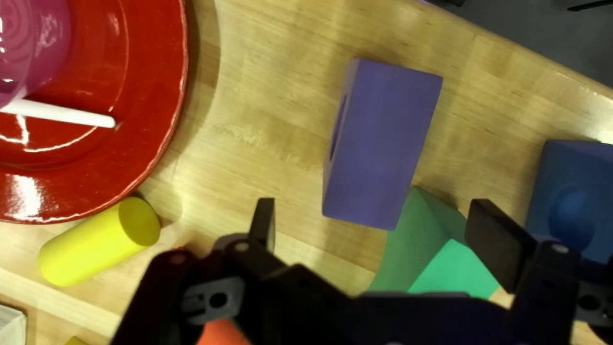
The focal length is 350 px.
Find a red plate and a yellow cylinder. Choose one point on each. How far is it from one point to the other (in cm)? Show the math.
Red plate: pixel (150, 124), depth ≈ 22.4 cm
Yellow cylinder: pixel (99, 242), depth ≈ 23.2 cm
Gap across the image ≈ 8.5 cm
Depth gap = 23.2 − 22.4 = 0.8 cm
Distance = √(gap across the image² + depth gap²) = √(8.5² + 0.8²) = 8.5 cm
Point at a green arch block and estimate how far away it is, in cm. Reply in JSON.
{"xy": [416, 244], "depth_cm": 19.6}
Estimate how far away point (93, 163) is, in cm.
23.8
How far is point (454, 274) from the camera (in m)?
0.175
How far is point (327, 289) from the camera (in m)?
0.088
